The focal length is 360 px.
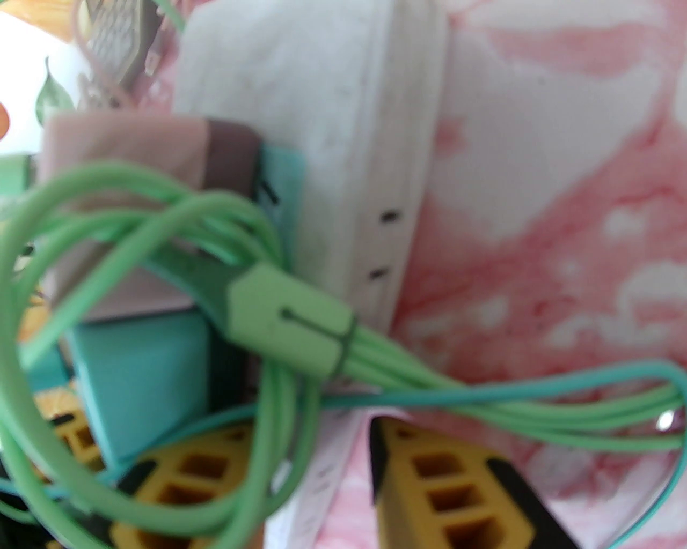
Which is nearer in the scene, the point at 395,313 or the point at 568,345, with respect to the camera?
the point at 568,345

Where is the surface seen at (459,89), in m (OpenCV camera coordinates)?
(0.032, -0.039, 0.071)

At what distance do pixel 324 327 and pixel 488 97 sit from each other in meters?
0.061

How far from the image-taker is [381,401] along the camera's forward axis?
66 mm

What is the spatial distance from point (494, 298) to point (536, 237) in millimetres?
17

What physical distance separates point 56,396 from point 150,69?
2.356ft

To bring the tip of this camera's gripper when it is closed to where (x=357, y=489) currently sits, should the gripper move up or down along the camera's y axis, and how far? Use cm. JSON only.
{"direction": "down", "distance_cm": 4.1}

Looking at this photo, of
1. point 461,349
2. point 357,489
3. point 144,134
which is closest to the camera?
point 144,134

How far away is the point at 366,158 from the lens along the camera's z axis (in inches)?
2.41

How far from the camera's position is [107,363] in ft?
0.198

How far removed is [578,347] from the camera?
0.061m

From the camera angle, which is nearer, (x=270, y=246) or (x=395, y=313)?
(x=270, y=246)

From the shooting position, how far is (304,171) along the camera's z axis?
0.067 m

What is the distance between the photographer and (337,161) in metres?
0.062

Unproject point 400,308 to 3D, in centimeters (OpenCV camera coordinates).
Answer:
(2.1, 1.3, 9.3)

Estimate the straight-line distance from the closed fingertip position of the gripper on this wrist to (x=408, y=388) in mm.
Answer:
36

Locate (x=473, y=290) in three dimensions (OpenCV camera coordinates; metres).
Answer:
(0.035, 0.007, 0.078)

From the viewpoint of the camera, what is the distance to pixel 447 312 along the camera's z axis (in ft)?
0.274

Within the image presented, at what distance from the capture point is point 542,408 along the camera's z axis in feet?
0.213

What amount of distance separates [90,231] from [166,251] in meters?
0.014

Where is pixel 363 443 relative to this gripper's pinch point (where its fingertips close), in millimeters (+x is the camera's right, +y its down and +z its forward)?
(12, 14, 20)

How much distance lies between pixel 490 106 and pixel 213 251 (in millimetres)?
65

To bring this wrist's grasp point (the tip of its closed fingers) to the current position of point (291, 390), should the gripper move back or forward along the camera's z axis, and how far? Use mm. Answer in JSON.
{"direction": "back", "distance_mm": 26}

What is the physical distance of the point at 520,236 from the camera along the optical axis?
6.8cm

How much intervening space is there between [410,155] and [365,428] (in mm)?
86

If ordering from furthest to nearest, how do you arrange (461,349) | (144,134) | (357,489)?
1. (357,489)
2. (461,349)
3. (144,134)
